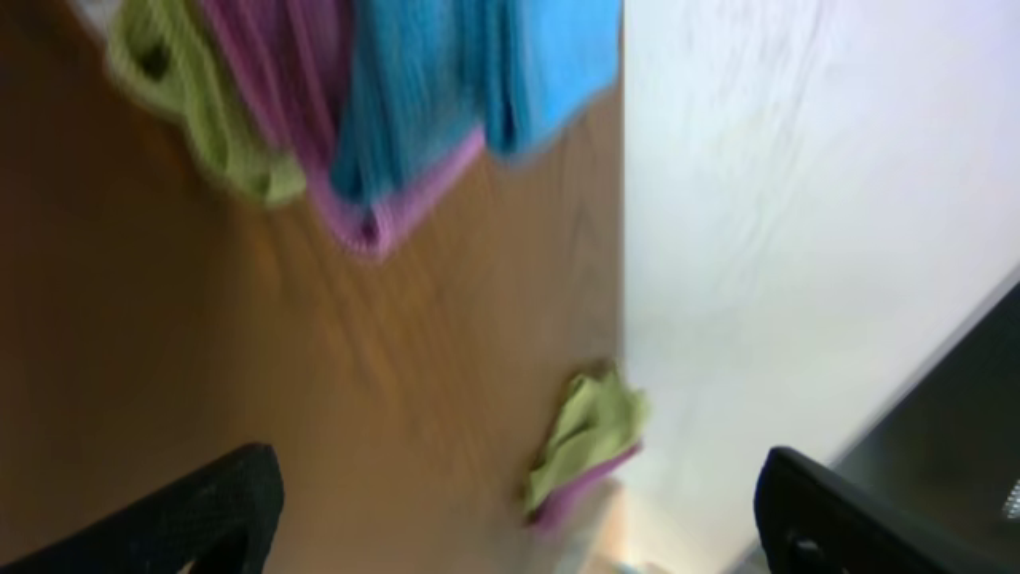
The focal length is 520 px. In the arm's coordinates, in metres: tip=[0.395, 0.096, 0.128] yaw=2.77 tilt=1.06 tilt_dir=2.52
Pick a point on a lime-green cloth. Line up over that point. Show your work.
Lime-green cloth: pixel (168, 69)
Spot straight below the gripper: (90, 246)
Error right in the picture ≈ 0.030 m
Error up in the picture ≈ 0.046 m
Picture right, in the arm's axes = (cos(yaw), sin(yaw)) = (cos(2.77), sin(2.77)) = (-0.932, 0.363)
Picture up, in the arm's axes = (-sin(yaw), cos(yaw)) = (-0.363, -0.932)
Move = error right × picture right + error up × picture up = 0.030 × (-0.932, 0.363) + 0.046 × (-0.363, -0.932) = (-0.045, -0.032) m
New position = tip + move = (0.395, 0.096) + (-0.045, -0.032) = (0.350, 0.064) m
Distance to move = √((-0.045)² + (-0.032)²) = 0.055 m
Lined up before moving (within 0.02 m)? 0.055 ≥ 0.02, so no
